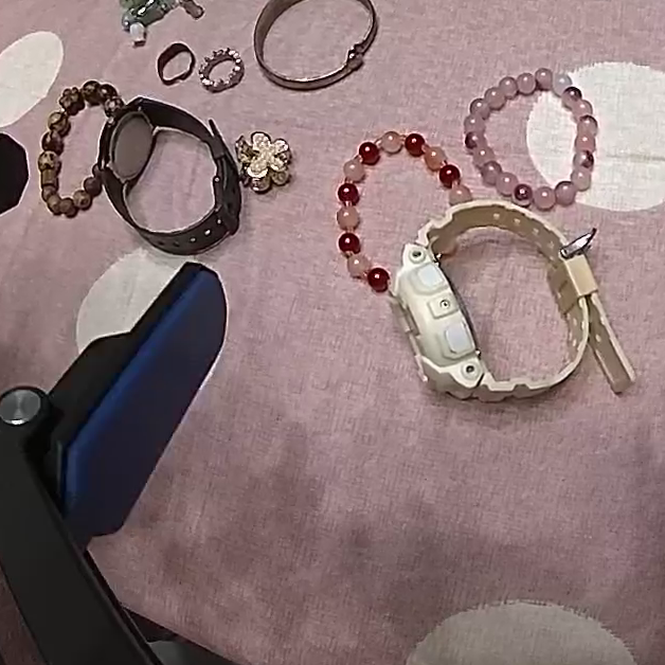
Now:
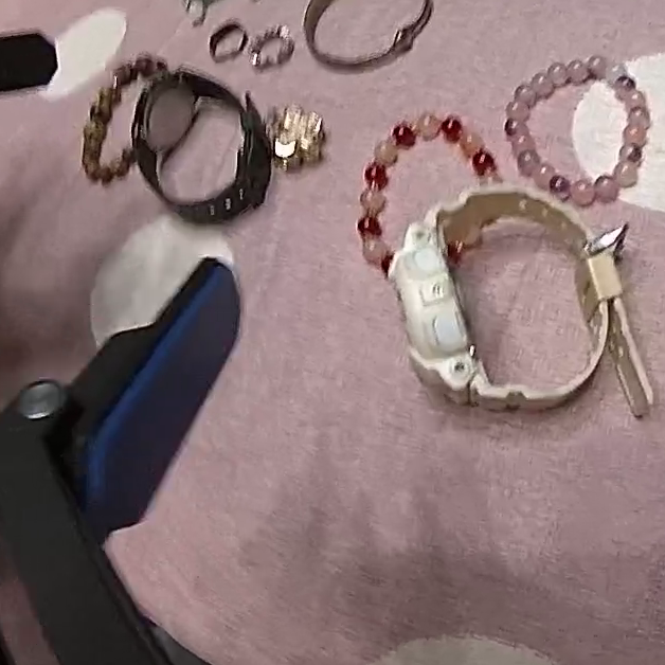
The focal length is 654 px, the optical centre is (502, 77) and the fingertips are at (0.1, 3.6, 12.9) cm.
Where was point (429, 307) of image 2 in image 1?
[439, 319]
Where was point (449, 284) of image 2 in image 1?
[453, 297]
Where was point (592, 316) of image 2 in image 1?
[570, 310]
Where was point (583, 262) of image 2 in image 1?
[559, 263]
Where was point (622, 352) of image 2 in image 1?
[600, 339]
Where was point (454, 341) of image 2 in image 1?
[464, 348]
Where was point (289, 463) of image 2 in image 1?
[306, 467]
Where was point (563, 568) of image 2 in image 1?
[575, 527]
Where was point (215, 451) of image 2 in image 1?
[228, 462]
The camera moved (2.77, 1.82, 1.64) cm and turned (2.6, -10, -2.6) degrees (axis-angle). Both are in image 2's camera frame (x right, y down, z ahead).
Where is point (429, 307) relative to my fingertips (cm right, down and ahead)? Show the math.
Match in image 1: (439, 319)
Lens distortion: small
Without the rotation = (439, 319) rotated by (-2.6, 10, 2.6) degrees = (542, 352)
Shift in x = 542 - 429 = 113 px
Pixels from centre = 542 - 502 = 40 px
Depth = (focal length * move right - pixels from centre * move ahead) / shift = (654 * 2.77 - 40 * 1.64) / 113 = (1811.58 - 65.6) / 113 = 1745.98 / 113 = 15.5 cm
Right of the camera ≈ -1.8 cm
Down from the camera ≈ 5.7 cm
From the fingertips = (right, down, depth) - fingertips = (-1.8, 5.7, 15.5) - (0.1, 3.6, 12.9) = (-1.9, 2.1, 2.6) cm
Would closing now pinch that exact spot? no
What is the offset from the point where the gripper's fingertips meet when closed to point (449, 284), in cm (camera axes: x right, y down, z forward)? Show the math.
Match in image 1: (453, 297)
Lens distortion: small
Without the rotation = (453, 297) rotated by (-2.6, 10, 2.6) degrees = (557, 331)
Shift in x = 557 - 449 = 108 px
Pixels from centre = 557 - 502 = 55 px
Depth = (focal length * move right - pixels from centre * move ahead) / shift = (654 * 2.77 - 55 * 1.64) / 108 = (1811.58 - 90.2) / 108 = 1721.38 / 108 = 15.9 cm
Right of the camera ≈ -1.3 cm
Down from the camera ≈ 5.2 cm
From the fingertips = (right, down, depth) - fingertips = (-1.3, 5.2, 15.9) - (0.1, 3.6, 12.9) = (-1.4, 1.6, 3.0) cm
Would closing now pinch that exact spot? no
